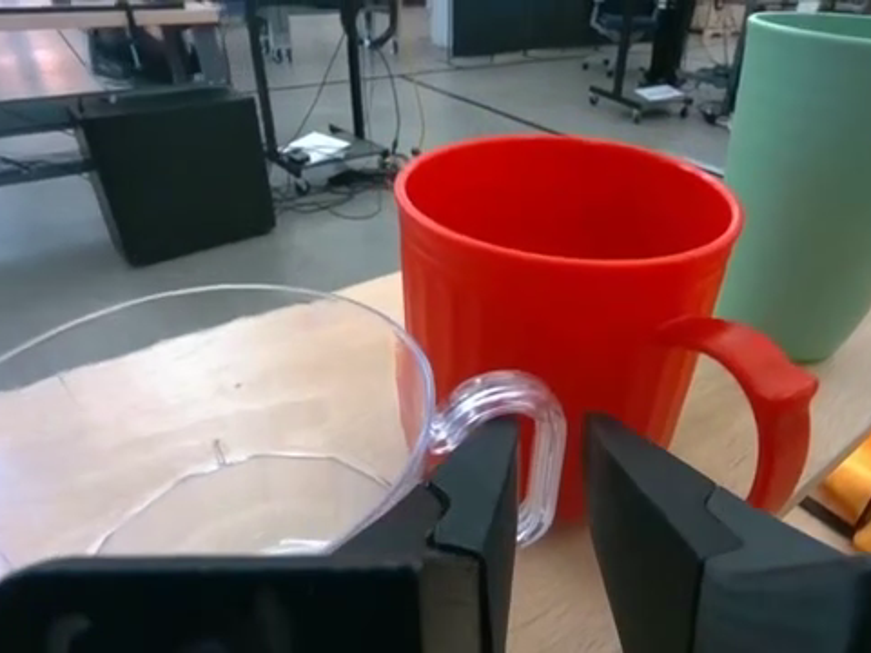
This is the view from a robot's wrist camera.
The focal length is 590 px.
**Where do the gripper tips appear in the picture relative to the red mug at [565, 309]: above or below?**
below

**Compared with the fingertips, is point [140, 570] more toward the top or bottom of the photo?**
bottom

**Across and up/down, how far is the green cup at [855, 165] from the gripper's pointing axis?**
right by 4.3 inches, up by 1.6 inches

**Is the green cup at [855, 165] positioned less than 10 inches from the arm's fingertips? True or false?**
true

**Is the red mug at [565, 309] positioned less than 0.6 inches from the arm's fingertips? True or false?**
false

